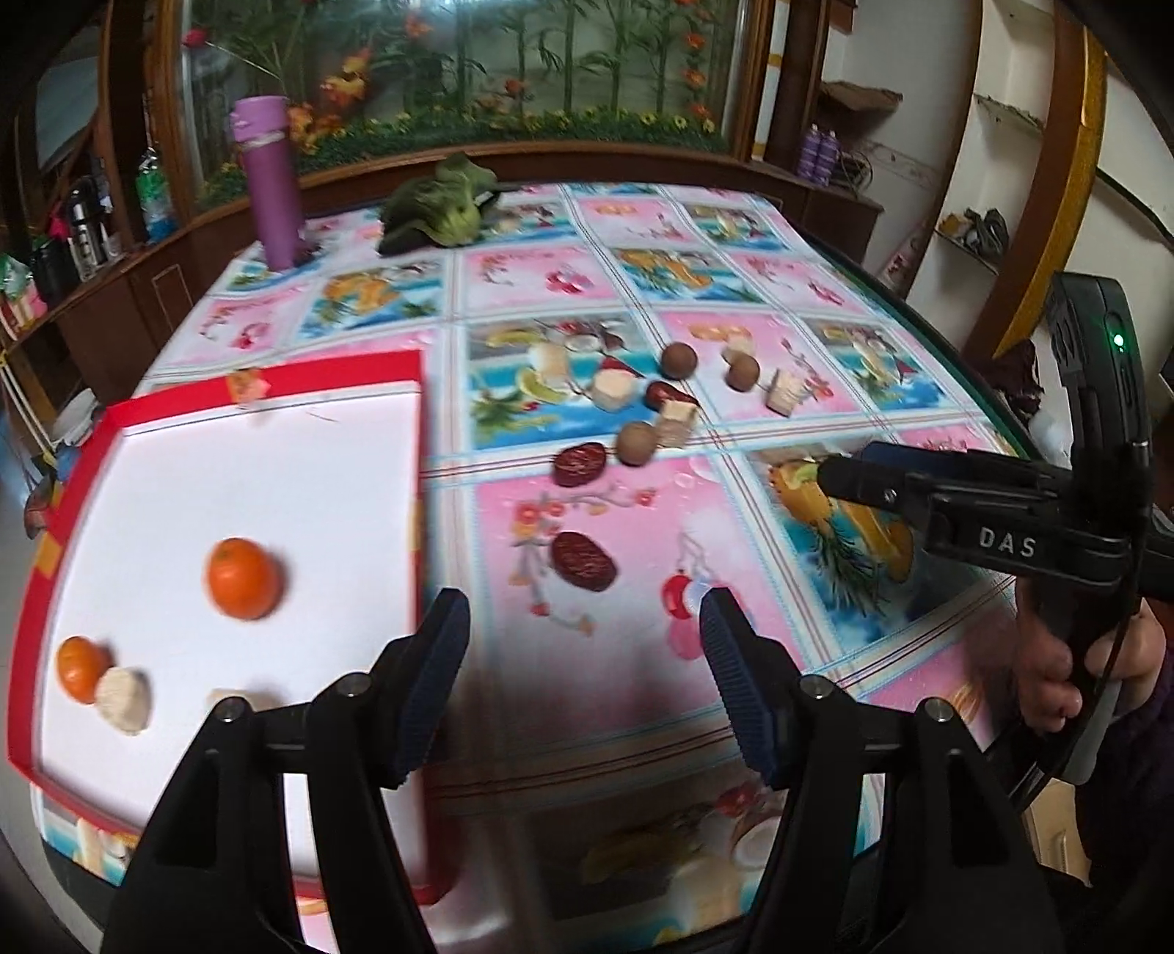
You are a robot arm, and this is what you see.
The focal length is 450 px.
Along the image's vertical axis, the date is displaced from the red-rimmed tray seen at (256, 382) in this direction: down.
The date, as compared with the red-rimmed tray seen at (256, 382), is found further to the right in the image.
